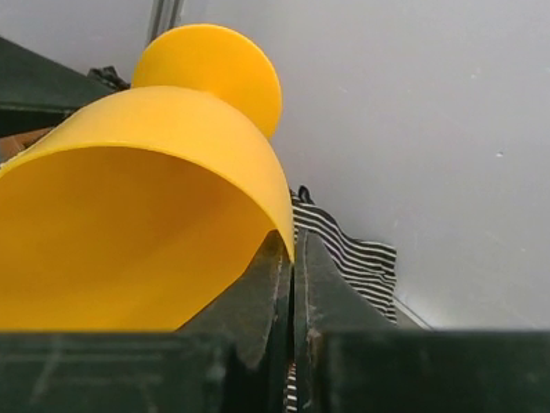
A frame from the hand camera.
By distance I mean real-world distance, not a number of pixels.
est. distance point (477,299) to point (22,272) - 0.592 m.
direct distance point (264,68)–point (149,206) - 0.109 m.
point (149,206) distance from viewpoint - 0.182 m.
